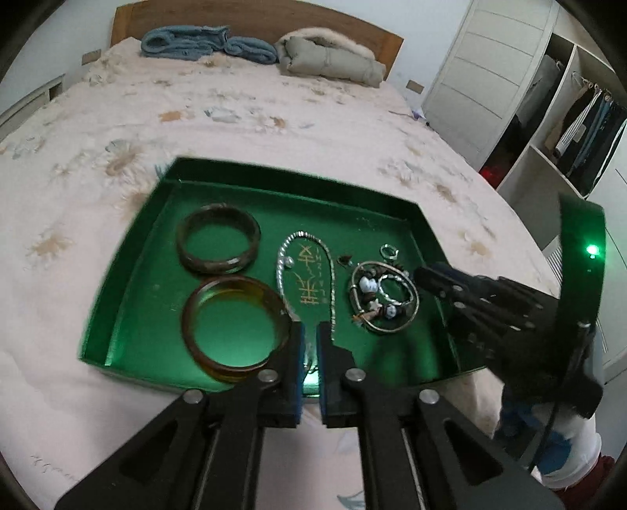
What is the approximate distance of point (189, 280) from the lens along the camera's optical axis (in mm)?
168

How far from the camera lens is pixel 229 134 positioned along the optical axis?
0.327 metres

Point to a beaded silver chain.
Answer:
[329,275]

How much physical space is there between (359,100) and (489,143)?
995 millimetres

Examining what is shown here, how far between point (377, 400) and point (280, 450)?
0.308ft

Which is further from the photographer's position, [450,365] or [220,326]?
[450,365]

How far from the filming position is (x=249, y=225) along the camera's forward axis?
20.6 cm

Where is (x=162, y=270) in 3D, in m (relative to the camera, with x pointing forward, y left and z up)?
(0.165, 0.117, -0.004)

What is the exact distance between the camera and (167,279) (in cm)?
16.2

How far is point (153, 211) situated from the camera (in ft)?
0.592

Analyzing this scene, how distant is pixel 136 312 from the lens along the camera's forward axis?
0.138 m

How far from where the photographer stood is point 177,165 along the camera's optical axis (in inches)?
8.36

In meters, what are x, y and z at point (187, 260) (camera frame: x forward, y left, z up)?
(0.167, 0.093, 0.003)

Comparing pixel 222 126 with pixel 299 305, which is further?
pixel 222 126

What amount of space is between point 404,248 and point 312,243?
0.377 feet

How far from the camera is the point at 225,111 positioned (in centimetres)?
38.8

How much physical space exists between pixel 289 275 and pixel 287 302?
0.093ft

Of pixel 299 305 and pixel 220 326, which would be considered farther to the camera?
pixel 299 305
